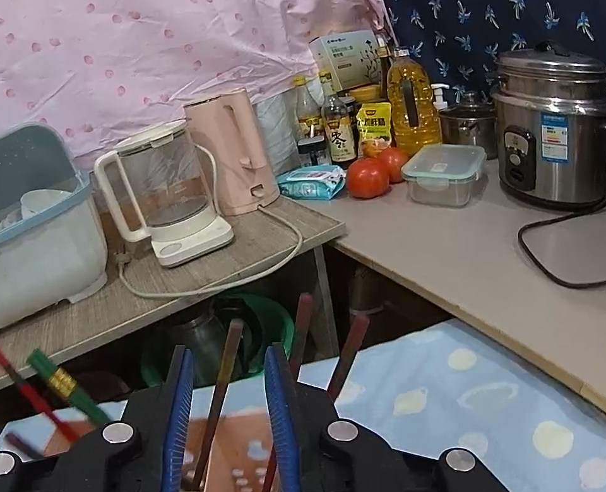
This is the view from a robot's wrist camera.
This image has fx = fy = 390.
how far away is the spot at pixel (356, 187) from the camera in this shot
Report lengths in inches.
~31.1 in.
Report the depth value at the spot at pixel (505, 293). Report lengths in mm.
~456 mm.
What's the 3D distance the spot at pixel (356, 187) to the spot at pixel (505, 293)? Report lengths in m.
~0.408 m.
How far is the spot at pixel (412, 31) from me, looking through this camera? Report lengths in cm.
~101.6 cm.
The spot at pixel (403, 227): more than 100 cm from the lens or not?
No.
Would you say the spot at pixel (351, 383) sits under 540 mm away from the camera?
Yes.
